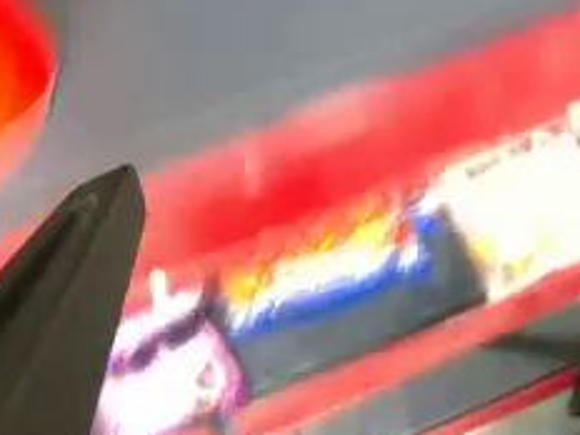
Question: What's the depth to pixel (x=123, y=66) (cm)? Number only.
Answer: 27.4

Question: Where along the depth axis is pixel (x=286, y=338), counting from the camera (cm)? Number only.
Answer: 64.6

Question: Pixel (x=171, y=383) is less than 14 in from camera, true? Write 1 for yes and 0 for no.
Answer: 0

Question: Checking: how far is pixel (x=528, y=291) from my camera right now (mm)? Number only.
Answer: 638

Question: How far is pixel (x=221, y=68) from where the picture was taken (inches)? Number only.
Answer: 10.6

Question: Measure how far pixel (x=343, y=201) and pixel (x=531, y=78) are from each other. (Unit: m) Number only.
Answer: 0.073

